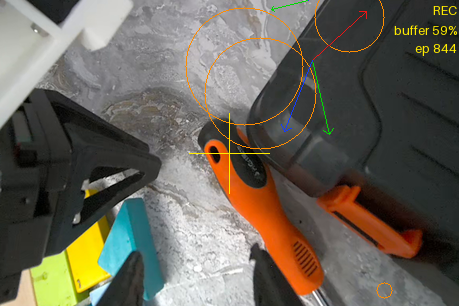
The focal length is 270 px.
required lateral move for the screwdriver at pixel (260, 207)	right
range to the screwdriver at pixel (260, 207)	15.7 cm
